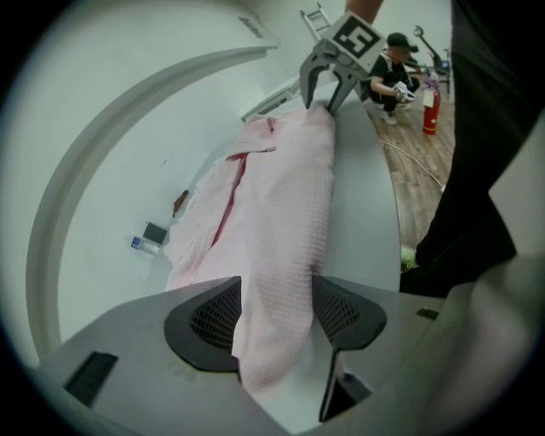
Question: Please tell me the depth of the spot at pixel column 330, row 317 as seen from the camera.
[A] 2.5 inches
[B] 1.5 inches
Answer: [A]

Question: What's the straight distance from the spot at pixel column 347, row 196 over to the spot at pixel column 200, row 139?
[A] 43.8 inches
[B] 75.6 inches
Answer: [A]

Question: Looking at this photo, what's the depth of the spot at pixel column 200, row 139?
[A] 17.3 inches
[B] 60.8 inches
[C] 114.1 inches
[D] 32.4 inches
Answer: [D]

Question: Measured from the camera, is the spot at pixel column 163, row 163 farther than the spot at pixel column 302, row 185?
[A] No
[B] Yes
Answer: [B]

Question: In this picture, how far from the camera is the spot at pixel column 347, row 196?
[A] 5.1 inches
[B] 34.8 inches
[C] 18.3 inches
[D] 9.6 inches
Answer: [A]

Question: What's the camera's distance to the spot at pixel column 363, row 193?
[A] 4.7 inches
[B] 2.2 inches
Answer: [A]

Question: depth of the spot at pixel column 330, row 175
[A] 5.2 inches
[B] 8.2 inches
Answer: [A]

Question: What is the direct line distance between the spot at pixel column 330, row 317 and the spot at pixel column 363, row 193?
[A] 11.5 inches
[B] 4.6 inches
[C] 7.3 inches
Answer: [B]

